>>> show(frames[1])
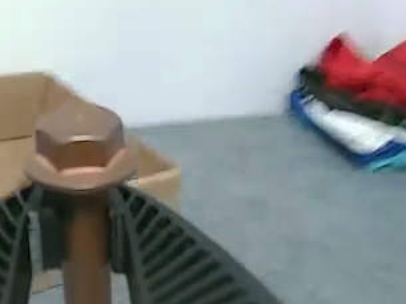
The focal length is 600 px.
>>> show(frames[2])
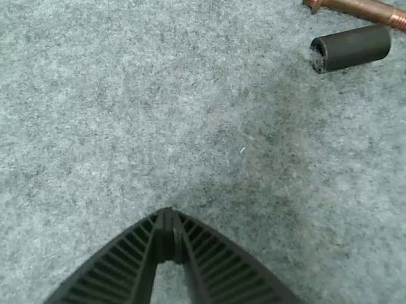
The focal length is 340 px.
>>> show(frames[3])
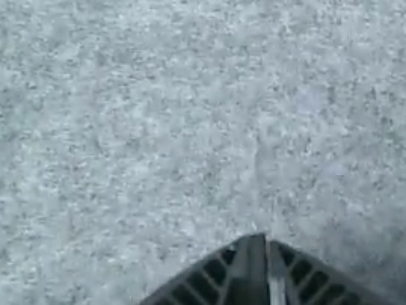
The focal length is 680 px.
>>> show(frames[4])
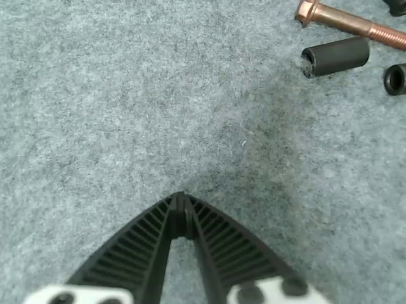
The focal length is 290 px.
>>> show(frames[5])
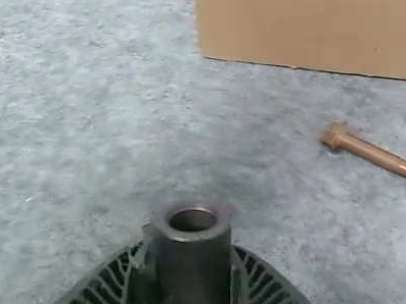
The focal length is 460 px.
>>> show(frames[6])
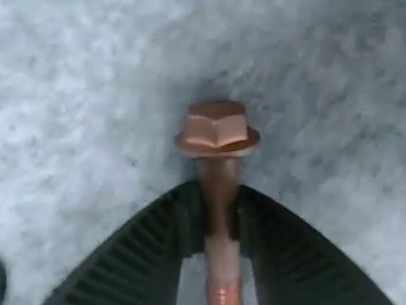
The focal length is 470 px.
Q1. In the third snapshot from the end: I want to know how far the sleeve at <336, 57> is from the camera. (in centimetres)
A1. Maybe 16.5cm.

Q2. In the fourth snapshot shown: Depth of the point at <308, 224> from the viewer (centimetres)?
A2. The camera is 15.4cm from the point at <308, 224>.

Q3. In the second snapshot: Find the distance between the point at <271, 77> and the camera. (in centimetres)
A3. Approximately 18.0cm.

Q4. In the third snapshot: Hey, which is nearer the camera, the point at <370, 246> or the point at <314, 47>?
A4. That's the point at <370, 246>.

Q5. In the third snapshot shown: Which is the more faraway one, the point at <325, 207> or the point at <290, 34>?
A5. The point at <290, 34> is the farther one.

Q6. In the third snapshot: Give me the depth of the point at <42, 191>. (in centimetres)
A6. It's about 20.5cm away.

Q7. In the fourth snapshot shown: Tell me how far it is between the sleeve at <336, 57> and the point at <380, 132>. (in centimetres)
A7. approx 5.1cm

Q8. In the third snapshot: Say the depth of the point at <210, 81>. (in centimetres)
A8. Maybe 21.9cm.

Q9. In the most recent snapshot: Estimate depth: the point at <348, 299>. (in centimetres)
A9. It's about 8.7cm away.

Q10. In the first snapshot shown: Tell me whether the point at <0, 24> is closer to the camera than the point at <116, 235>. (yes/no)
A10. No.

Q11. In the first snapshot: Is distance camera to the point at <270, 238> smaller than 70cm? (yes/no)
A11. Yes.

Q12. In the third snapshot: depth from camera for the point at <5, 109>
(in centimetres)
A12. The camera is 22.0cm from the point at <5, 109>.

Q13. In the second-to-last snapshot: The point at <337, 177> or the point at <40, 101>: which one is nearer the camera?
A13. Closer: the point at <337, 177>

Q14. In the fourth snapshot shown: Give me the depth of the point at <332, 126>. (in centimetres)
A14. Estimated at 16.9cm.

